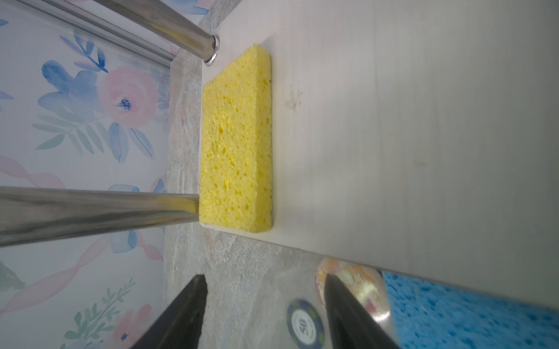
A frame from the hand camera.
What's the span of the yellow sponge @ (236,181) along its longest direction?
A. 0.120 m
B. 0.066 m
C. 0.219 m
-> A
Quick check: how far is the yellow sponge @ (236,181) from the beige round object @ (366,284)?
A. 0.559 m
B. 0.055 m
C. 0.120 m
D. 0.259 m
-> C
